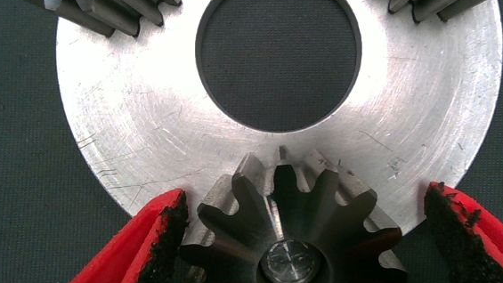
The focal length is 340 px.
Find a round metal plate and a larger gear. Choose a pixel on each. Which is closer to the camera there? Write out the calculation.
Round metal plate: at (409, 127), depth ≈ 10.5 cm
Larger gear: at (289, 253), depth ≈ 8.3 cm
Compare the depths: 8.3 < 10.5
Closer: larger gear
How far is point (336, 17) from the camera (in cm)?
11.1
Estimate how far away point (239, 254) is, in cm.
7.8
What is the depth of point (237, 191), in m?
0.080
